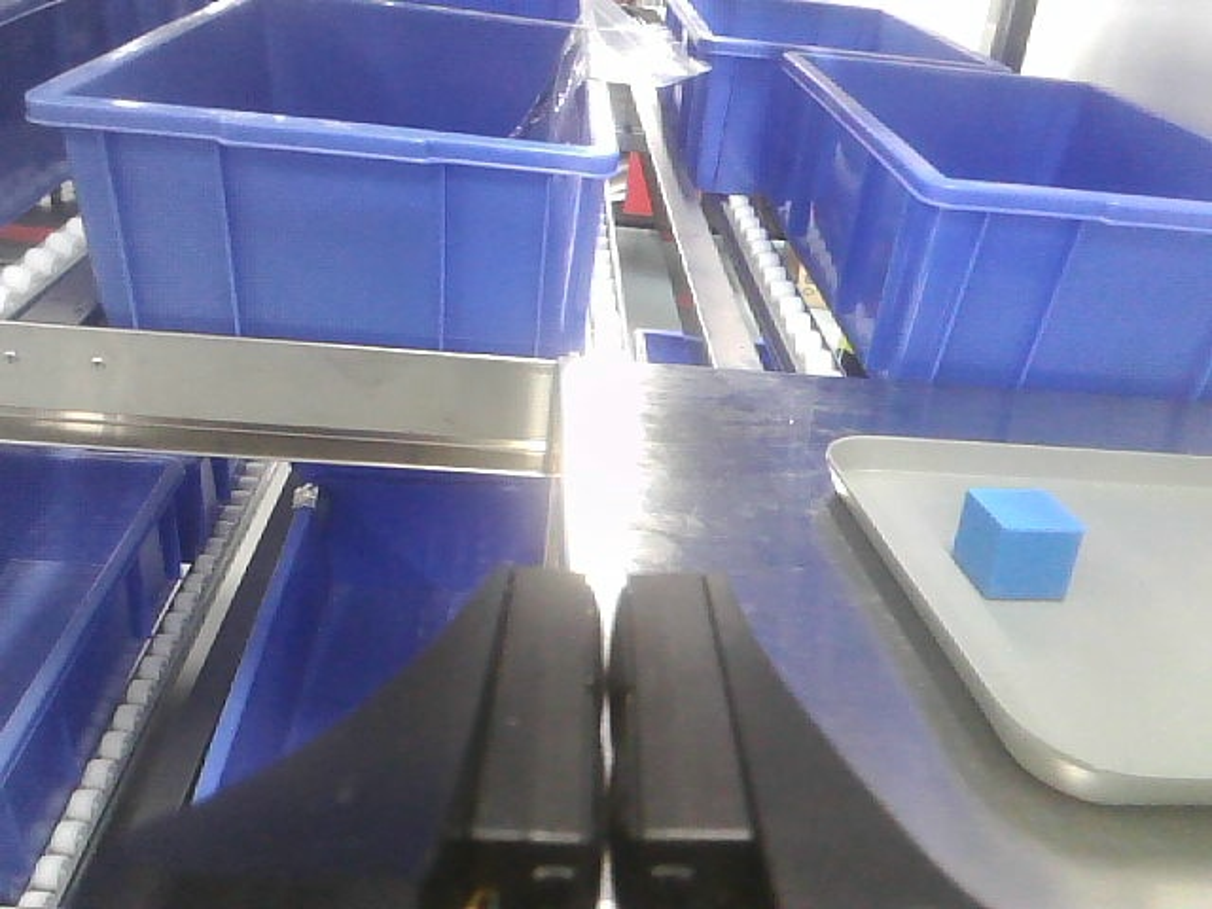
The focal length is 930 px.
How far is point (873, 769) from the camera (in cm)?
30.7
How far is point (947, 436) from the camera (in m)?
0.561
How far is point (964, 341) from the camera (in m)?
0.638
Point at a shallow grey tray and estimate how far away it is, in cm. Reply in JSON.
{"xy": [1091, 682], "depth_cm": 34.6}
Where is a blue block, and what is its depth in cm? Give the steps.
Position in the image: (1015, 538)
Edges: (1016, 596), (1021, 489)
Size in the image = √((1021 − 1016)² + (596 − 489)²) = 107 px
Actual size ≈ 4.6 cm
Distance from the camera = focal length × actual size / size in the image = 930 × 4.6 / 107 = 40.0 cm
